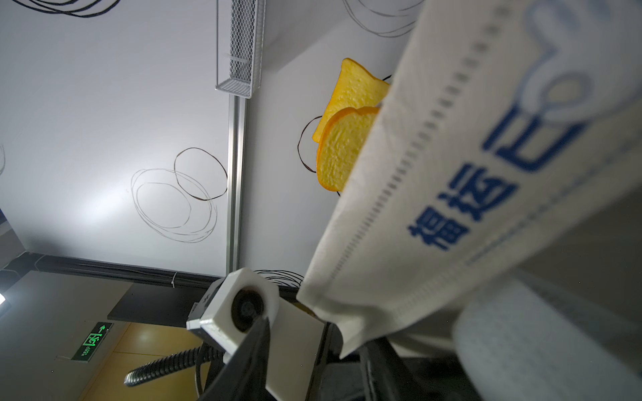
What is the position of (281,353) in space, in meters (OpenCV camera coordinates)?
(-0.020, 0.086, 0.135)

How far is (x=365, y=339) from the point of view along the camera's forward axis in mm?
84

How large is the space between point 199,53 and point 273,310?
0.418 meters

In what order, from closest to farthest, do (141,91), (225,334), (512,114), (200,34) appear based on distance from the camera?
(512,114)
(225,334)
(200,34)
(141,91)

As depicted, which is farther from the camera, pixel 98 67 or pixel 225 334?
pixel 98 67

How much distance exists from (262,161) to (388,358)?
451 mm

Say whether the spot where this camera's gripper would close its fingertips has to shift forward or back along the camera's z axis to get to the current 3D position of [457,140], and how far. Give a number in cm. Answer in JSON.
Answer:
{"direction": "back", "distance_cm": 5.2}

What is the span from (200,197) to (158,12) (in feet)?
1.049

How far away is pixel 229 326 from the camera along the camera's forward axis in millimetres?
111

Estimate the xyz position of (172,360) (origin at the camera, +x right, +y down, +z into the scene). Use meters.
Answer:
(-0.104, 0.110, 0.165)

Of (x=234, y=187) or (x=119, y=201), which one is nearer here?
(x=234, y=187)

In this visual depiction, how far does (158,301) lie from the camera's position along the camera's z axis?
666 mm

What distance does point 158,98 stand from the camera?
1.358 ft

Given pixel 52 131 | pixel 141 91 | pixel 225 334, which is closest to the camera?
pixel 225 334

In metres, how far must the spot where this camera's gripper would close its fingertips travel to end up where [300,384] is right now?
0.067

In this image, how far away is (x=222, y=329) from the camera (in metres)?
0.108

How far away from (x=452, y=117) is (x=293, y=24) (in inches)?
16.22

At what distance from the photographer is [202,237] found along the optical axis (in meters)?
0.586

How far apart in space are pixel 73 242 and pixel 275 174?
57.4 centimetres

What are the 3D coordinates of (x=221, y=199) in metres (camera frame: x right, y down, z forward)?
(-0.218, -0.001, 0.528)

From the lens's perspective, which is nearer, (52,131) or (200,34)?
(200,34)

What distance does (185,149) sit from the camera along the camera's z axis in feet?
1.526

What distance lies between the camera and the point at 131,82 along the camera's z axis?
398mm

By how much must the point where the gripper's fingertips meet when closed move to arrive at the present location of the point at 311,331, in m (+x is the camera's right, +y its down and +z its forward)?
(-0.003, 0.034, 0.059)

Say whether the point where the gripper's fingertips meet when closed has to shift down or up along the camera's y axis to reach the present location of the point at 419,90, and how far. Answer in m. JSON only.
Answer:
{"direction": "up", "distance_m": 0.070}

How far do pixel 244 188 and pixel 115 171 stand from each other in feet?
0.903

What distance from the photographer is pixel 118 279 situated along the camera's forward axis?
62.7cm
